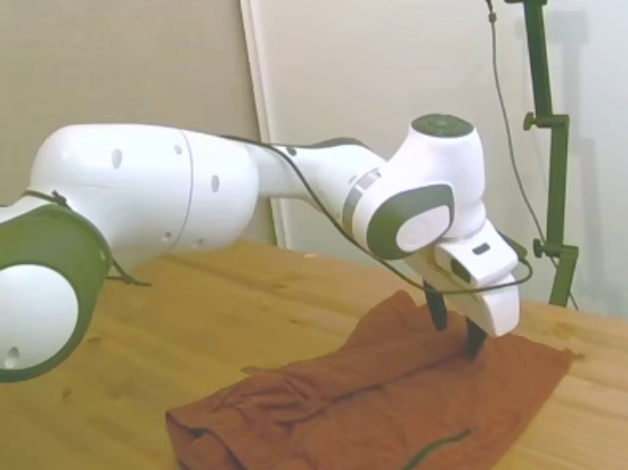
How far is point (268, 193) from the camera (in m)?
0.682
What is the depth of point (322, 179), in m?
0.715
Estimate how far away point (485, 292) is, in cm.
70.2
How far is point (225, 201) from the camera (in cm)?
51.1
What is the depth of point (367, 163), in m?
0.696
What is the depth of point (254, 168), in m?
0.541
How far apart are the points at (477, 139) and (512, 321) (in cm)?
22.0
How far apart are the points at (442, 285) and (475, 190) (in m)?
0.169
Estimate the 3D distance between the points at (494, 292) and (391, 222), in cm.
16.6
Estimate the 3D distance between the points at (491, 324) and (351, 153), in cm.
25.4
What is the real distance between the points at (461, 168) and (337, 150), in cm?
14.5
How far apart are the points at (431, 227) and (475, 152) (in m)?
0.096
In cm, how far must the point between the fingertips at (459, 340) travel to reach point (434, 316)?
4.6
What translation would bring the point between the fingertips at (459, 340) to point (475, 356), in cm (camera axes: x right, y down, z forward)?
1.0, 0.8, -4.4
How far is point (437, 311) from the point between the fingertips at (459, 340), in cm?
4.8
